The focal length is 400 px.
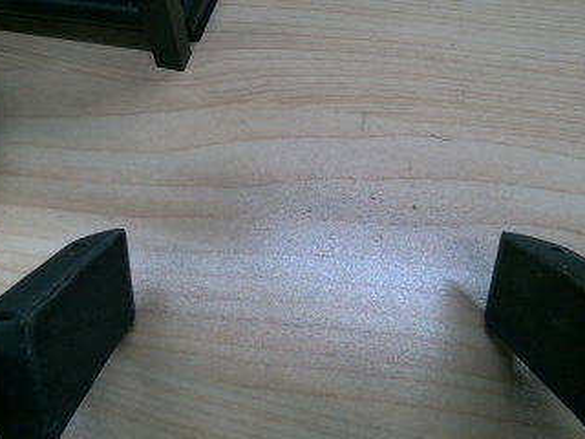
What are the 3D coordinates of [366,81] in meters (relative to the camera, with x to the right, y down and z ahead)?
(0.034, -0.064, 0.186)

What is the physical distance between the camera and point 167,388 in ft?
0.413

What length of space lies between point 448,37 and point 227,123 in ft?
0.391

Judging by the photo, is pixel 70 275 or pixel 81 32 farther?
pixel 81 32

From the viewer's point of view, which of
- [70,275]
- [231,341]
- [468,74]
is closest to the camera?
[70,275]

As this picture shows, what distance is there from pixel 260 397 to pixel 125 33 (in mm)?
183

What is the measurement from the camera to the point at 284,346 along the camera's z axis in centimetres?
13.3

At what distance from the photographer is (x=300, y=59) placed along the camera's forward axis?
0.628ft

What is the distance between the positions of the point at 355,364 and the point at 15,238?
0.442 feet

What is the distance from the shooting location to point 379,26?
0.203 m

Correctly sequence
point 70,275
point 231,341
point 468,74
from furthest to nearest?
point 468,74, point 231,341, point 70,275

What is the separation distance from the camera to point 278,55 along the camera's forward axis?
19.2cm

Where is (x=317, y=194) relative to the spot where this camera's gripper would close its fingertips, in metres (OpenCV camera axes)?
(0.006, -0.016, 0.047)

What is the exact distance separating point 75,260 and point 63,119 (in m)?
0.125

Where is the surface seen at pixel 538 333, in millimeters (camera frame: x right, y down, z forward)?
(53, 25, 87)

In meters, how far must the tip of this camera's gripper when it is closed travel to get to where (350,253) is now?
0.041

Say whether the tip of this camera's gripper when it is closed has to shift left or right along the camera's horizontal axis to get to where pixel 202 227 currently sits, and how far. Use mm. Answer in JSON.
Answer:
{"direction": "left", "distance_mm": 38}

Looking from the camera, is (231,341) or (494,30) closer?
(231,341)

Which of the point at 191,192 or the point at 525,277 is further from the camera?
the point at 191,192

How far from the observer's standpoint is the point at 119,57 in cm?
19.1

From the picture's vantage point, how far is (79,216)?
153 millimetres

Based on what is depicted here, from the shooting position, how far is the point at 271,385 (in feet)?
0.419

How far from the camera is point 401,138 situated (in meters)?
0.172

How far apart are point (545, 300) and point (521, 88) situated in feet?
0.448

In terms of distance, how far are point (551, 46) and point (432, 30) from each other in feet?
0.187

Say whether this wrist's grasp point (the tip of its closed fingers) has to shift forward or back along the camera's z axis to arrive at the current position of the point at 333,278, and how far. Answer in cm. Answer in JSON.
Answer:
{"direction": "forward", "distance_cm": 3.2}

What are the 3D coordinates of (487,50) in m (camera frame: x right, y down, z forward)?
(0.094, -0.082, 0.197)
